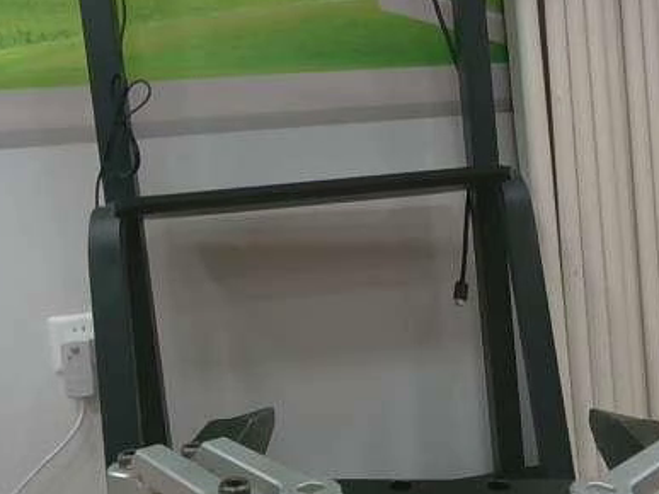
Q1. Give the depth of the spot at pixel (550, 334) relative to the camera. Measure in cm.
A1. 83.8

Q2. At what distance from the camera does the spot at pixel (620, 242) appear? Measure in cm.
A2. 100.3

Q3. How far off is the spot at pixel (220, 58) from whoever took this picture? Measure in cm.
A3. 106.5

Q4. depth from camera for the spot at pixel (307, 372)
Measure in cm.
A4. 110.2

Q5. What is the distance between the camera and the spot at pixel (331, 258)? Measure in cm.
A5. 110.0

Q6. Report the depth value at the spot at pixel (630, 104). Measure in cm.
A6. 99.6

